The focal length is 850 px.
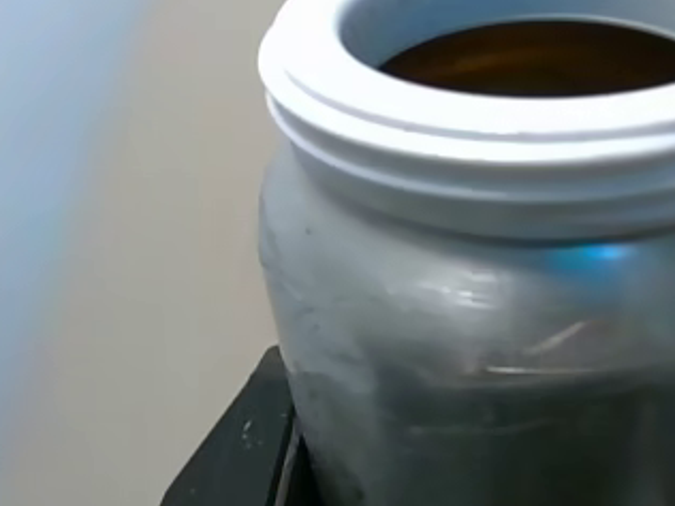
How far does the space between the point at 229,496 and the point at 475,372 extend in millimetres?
34

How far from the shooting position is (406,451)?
7.2 centimetres

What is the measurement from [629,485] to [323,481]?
3.4 cm

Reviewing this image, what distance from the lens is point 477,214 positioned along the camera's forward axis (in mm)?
61

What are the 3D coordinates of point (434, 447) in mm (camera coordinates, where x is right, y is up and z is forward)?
(8, -16, 70)

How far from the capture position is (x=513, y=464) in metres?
0.067

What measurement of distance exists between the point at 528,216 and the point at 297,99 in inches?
0.85

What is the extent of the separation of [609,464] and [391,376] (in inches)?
0.78

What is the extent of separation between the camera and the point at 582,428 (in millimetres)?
64

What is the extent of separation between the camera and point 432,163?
0.198ft

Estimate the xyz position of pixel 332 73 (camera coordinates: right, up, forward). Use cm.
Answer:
(0.0, 1.5, 7.0)

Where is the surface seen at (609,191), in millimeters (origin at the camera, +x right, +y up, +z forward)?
(20, 5, 58)

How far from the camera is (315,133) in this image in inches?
2.64

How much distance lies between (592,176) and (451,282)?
0.044ft

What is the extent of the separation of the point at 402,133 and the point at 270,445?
0.042 meters

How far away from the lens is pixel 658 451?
0.066 m

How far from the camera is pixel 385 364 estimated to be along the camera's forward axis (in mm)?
68

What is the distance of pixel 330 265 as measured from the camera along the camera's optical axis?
7.0cm
